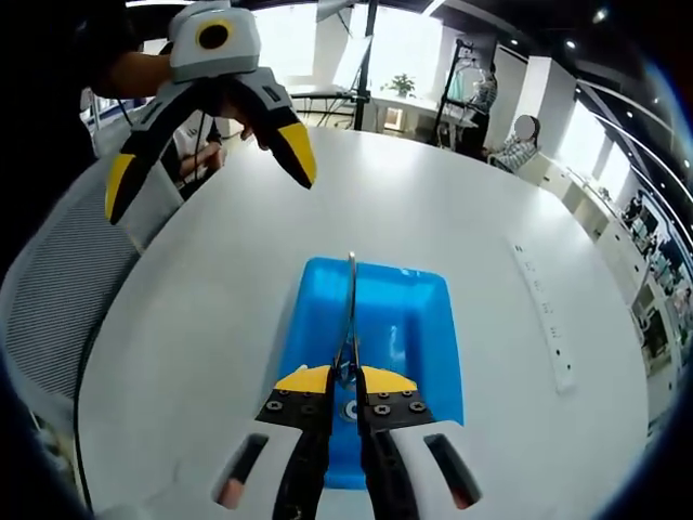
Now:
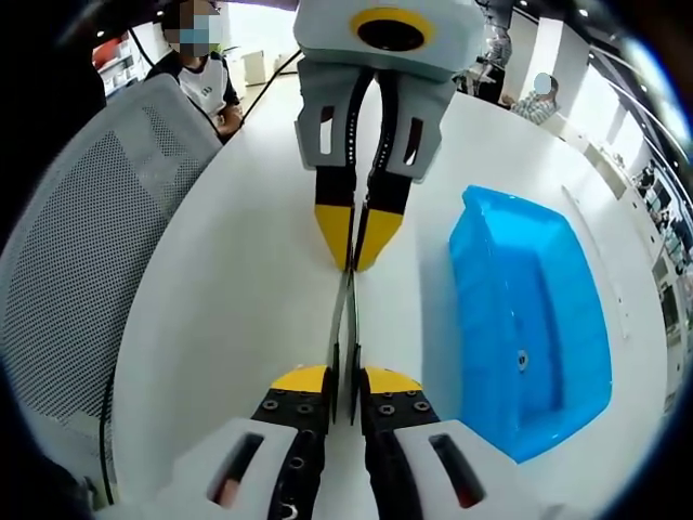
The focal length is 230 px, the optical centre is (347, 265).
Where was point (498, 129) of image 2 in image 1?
[442, 180]
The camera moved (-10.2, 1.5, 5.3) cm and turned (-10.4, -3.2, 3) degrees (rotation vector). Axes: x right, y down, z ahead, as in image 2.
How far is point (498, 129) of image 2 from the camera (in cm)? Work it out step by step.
Match in image 1: (442, 180)
Lens distortion: too large to triangulate
Estimated depth ≈ 35.2 cm
